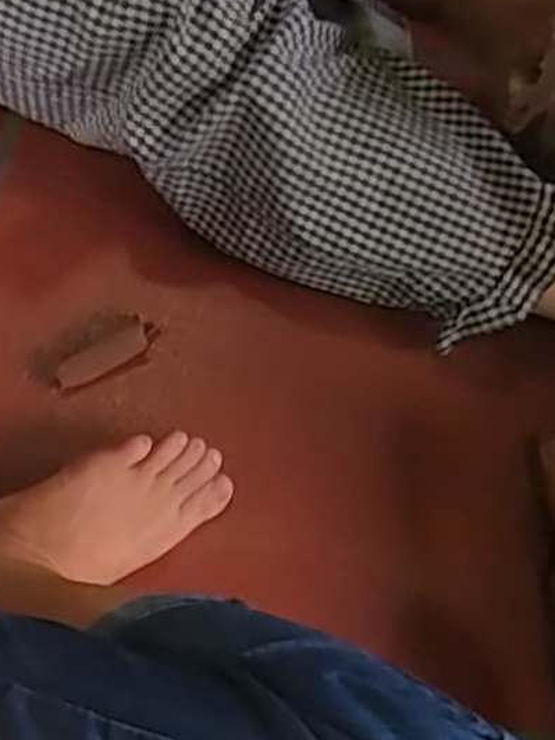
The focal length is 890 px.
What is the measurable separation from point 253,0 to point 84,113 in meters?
0.145

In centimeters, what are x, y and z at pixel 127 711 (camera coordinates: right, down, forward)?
(-4.8, 10.8, 27.3)

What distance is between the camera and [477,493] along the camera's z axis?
2.002ft

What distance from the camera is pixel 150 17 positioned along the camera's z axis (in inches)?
20.71

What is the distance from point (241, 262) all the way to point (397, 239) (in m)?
0.114

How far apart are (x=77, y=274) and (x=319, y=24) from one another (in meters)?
0.241

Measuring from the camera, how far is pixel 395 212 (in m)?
0.587

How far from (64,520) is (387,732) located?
30.0cm

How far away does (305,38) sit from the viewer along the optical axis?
551 mm

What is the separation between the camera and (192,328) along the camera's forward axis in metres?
0.631

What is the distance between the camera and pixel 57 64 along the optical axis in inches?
22.47

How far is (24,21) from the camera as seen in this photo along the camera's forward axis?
0.550 m

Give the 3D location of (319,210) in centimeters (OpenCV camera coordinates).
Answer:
(2.6, -10.3, 58.5)

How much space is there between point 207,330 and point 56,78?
0.643 feet

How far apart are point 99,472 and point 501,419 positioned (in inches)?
11.03

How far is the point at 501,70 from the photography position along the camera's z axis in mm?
522

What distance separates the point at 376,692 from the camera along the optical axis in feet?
0.916

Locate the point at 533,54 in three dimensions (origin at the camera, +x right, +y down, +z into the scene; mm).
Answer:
(140, -174, 513)
